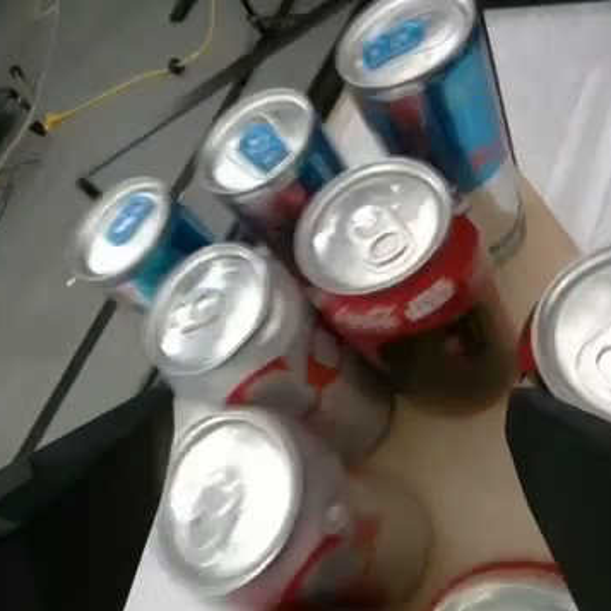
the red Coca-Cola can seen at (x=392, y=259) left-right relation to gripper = right
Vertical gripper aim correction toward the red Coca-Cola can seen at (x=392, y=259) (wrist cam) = up
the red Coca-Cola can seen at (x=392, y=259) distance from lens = 17.2 cm
